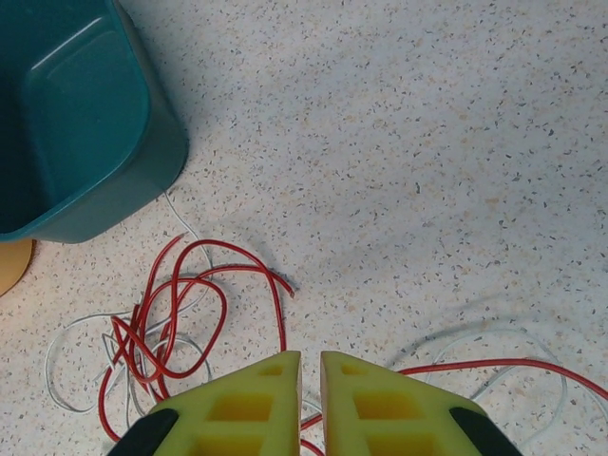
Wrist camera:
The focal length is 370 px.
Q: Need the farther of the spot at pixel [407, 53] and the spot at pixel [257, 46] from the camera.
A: the spot at pixel [257, 46]
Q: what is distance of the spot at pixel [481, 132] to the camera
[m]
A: 0.240 metres
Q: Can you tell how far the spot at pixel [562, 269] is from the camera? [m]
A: 0.208 metres
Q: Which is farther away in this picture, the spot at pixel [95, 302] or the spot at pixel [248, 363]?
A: the spot at pixel [95, 302]
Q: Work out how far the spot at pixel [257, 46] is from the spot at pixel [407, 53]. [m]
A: 0.124 metres
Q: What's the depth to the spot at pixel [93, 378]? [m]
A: 0.277 metres
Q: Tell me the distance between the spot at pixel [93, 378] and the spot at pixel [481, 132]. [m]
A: 0.327 metres
